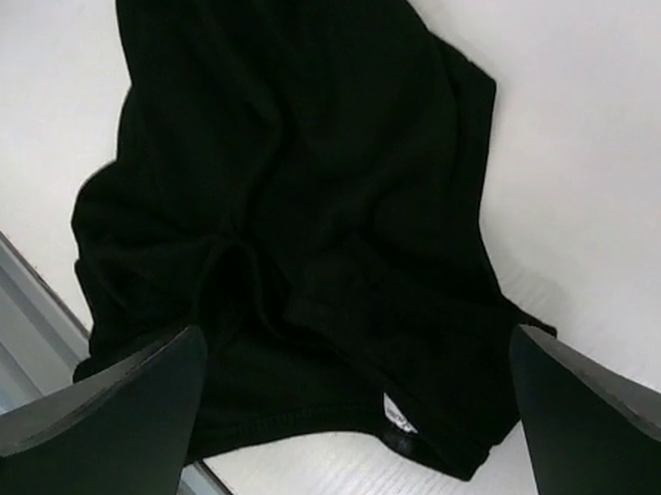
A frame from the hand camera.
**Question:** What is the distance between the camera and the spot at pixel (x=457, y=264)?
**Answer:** approximately 25.9 centimeters

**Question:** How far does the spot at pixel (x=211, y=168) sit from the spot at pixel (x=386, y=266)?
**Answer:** approximately 10.4 centimeters

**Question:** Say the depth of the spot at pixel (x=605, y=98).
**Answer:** approximately 26.4 centimeters

